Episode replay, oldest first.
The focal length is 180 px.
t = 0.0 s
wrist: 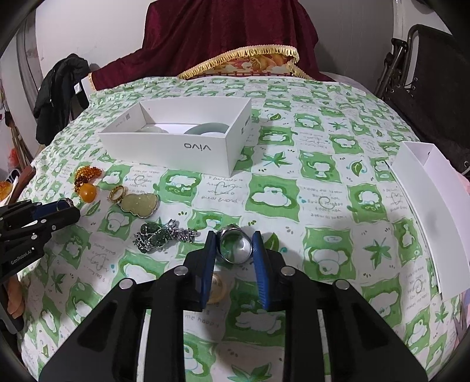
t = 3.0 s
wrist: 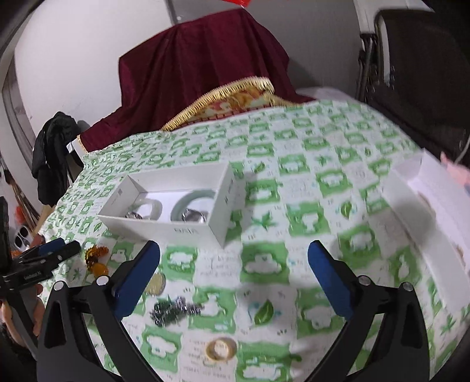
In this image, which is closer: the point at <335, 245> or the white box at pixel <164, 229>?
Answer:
The point at <335, 245>.
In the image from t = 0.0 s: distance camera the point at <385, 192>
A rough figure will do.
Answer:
14 centimeters.
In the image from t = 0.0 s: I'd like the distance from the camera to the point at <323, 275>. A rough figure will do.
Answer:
10 centimeters.
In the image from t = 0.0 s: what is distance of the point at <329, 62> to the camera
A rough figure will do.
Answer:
52 centimeters.
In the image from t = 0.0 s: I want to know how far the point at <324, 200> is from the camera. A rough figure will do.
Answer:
15 centimeters.
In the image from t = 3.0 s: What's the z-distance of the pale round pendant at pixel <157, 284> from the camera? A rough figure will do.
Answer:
16 centimeters.
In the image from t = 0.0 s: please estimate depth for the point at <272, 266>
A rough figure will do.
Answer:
8 centimeters.
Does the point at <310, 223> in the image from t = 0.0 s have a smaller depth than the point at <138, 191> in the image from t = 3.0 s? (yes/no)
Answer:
Yes.
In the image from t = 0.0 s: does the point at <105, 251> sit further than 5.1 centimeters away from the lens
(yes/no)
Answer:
Yes.
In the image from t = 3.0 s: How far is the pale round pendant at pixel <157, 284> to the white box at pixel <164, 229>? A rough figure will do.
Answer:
6 centimeters.
